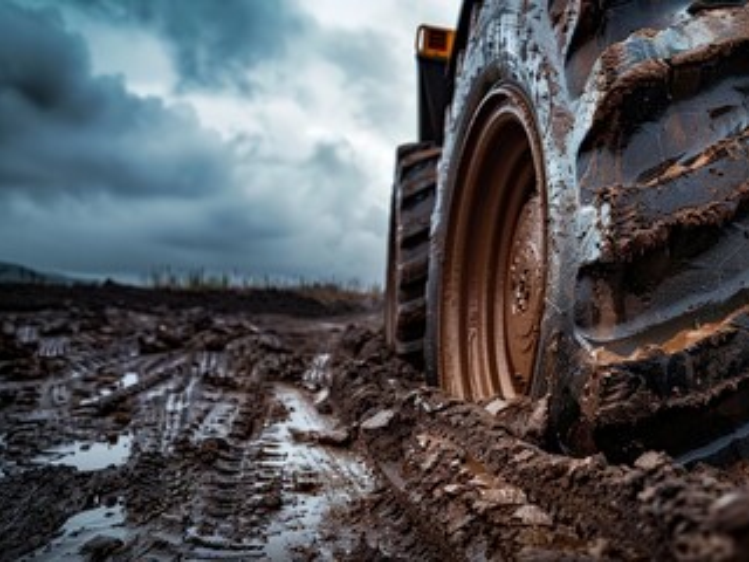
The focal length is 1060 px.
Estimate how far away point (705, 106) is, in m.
1.564
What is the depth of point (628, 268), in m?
1.498
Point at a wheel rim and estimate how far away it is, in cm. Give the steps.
Location: (495, 256)
Edge pixels: (483, 396), (506, 90)
Span in pixels = sqrt((506 - 483)^2 + (396 - 90)^2) = 307 px
True span: about 65.5 cm
Distance = focal length * true span / span in pixels = 1060 * 65.5 / 307 = 226.2 cm
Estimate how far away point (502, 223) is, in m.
2.282
